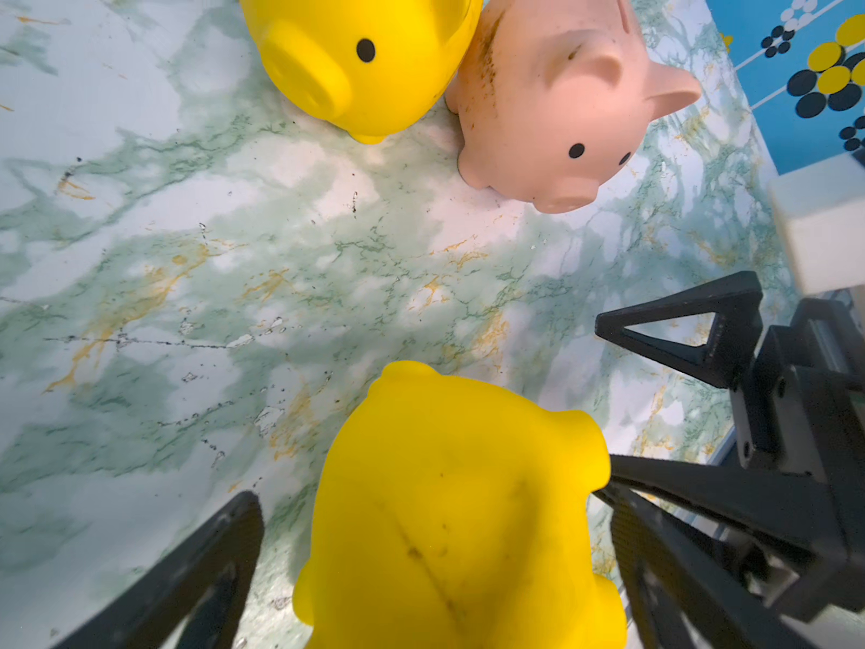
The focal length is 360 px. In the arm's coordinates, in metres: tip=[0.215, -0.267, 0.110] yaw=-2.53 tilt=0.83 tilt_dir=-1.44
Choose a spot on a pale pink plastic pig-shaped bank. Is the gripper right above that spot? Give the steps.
Pale pink plastic pig-shaped bank: pixel (558, 93)
Spot straight below the gripper: (341, 460)
Gap right in the picture ~ 0.068 m
Gap up in the picture ~ 0.154 m
Picture right, in the arm's axes = (cos(yaw), sin(yaw)) = (cos(-2.53), sin(-2.53)) = (-0.819, -0.574)
Picture up, in the arm's axes = (-sin(yaw), cos(yaw)) = (0.574, -0.819)
Move = gap right * picture right + gap up * picture up = 0.068 * (-0.819, -0.574) + 0.154 * (0.574, -0.819) = (0.033, -0.165) m
Goal = tip + move = (0.215, -0.267) + (0.033, -0.165) = (0.248, -0.432) m
Length of the move = sqrt(0.033**2 + (-0.165)**2) = 0.168 m
Lined up (within 0.02 m)? 0.168 >= 0.02, so no
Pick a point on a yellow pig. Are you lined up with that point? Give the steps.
Yellow pig: pixel (360, 59)
Spot straight below the gripper: (341, 460)
Gap right in the picture ~ -0.019 m (measured parallel to the ground, though from here the point appears right of the landing spot)
Gap up in the picture ~ 0.147 m
Picture right, in the arm's axes = (cos(yaw), sin(yaw)) = (cos(-2.53), sin(-2.53)) = (-0.819, -0.574)
Picture up, in the arm's axes = (-sin(yaw), cos(yaw)) = (0.574, -0.819)
Move = gap right * picture right + gap up * picture up = -0.019 * (-0.819, -0.574) + 0.147 * (0.574, -0.819) = (0.100, -0.109) m
Goal = tip + move = (0.215, -0.267) + (0.100, -0.109) = (0.315, -0.376) m
Length of the move = sqrt(0.100**2 + (-0.109)**2) = 0.148 m
Lined up (within 0.02 m)? 0.148 >= 0.02, so no
